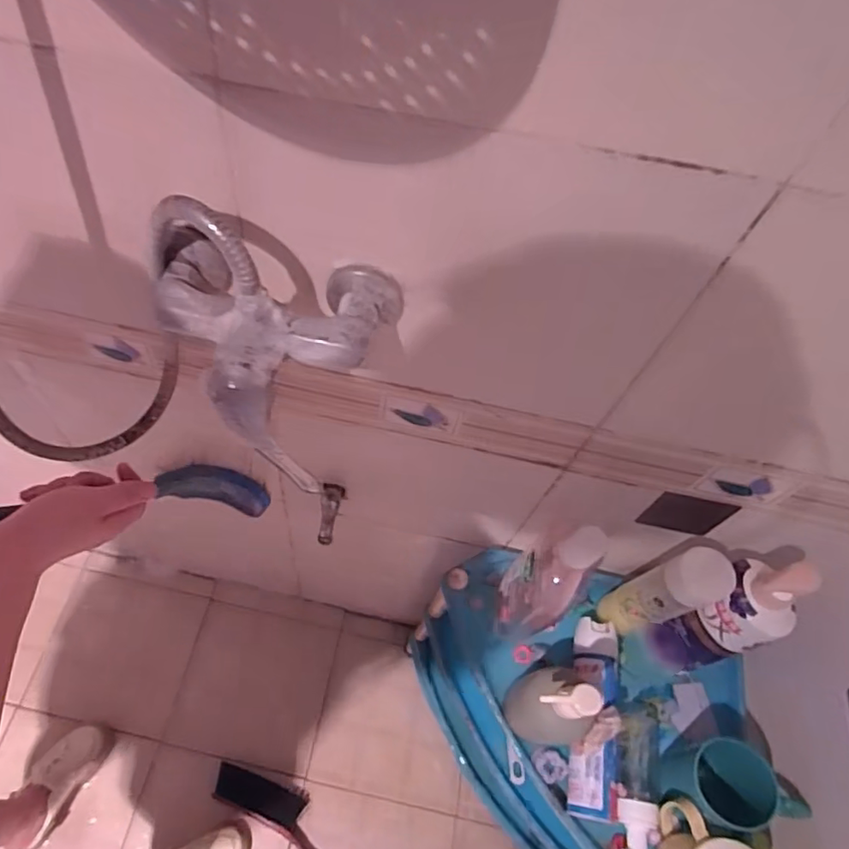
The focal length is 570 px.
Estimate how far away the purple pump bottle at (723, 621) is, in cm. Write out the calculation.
Edges: (674, 670), (808, 562)
True size ≈ 19.8 cm
Size in pixels = √((808 - 674)² + (670 - 562)²) = 172 px
Depth = focal length · true size / size in pixels = 570 · 19.8 / 172 = 65.6 cm
